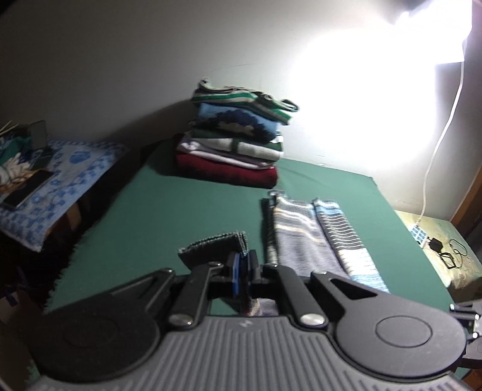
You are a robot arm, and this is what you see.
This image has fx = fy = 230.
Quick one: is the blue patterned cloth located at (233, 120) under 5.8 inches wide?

Yes.

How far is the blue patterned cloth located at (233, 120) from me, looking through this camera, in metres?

About 0.488 metres.

